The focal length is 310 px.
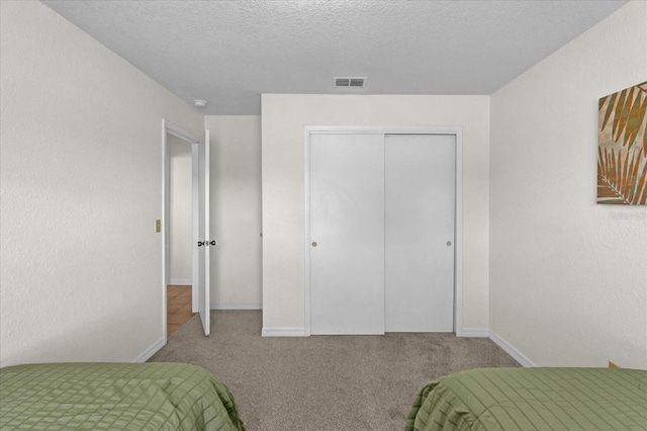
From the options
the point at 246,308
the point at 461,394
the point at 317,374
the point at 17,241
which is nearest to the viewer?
the point at 461,394

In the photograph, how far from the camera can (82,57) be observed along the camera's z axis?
201 centimetres

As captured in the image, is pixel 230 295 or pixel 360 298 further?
pixel 230 295

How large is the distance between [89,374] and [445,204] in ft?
10.0

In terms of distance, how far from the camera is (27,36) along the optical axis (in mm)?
1645

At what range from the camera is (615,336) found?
1760 mm

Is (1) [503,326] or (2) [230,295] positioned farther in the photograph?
(2) [230,295]

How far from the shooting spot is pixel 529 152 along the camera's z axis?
8.21ft

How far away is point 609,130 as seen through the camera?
1.78 metres

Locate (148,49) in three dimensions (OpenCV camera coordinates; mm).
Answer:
(-1251, -1186, 2213)

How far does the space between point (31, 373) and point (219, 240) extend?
9.00 ft

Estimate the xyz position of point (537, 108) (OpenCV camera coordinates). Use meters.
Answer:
(1.67, -0.83, 2.42)

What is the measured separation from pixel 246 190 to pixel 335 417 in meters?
2.81

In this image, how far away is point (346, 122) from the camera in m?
3.15

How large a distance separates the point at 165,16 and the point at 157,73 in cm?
93

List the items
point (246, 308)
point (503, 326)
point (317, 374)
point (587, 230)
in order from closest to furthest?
point (587, 230), point (317, 374), point (503, 326), point (246, 308)

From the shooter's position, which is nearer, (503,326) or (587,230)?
(587,230)

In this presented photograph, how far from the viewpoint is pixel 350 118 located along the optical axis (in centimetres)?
315

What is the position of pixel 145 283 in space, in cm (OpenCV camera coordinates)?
(-153, 59, 266)

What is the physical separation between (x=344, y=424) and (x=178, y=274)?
14.1ft

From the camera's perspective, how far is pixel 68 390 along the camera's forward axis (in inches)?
46.2

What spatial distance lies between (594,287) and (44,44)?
3518mm

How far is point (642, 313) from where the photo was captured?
5.30ft
